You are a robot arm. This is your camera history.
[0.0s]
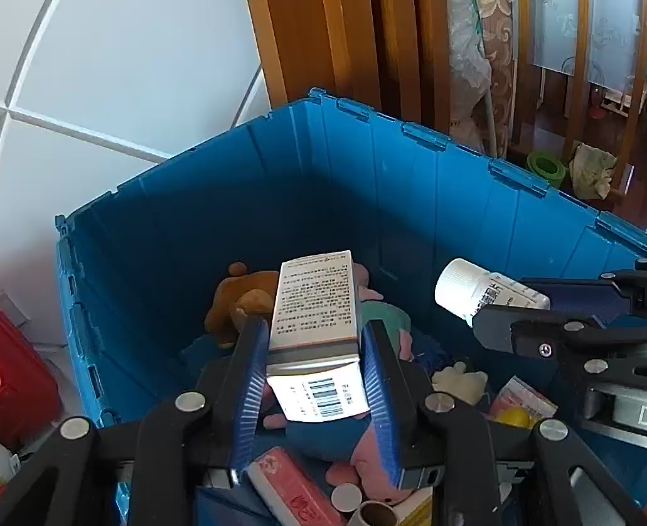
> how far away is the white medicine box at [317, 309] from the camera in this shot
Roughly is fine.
13 centimeters
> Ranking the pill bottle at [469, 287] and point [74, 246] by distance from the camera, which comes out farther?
point [74, 246]
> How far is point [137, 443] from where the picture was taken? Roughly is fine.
7 centimeters
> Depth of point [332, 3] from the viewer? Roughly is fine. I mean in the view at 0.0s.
56 centimeters
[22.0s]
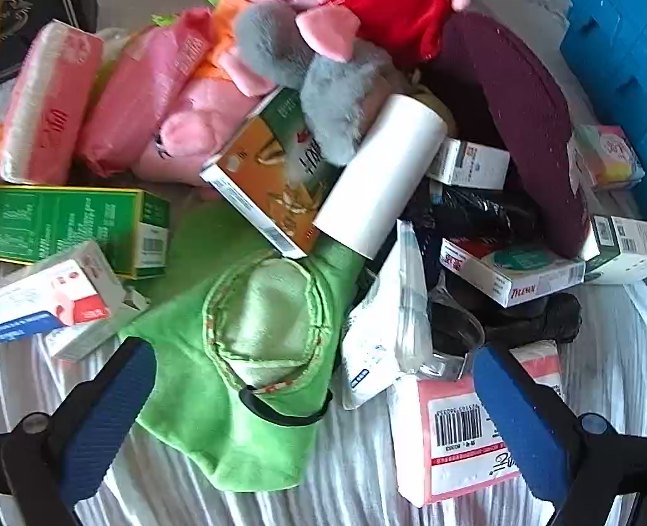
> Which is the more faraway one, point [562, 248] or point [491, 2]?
point [491, 2]
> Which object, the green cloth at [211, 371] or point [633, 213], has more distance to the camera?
point [633, 213]
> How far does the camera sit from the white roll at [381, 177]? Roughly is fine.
23 centimeters
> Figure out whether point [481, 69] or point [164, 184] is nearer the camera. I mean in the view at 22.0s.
point [481, 69]
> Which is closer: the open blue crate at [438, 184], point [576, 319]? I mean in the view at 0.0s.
point [576, 319]
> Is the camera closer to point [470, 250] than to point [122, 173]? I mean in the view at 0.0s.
yes
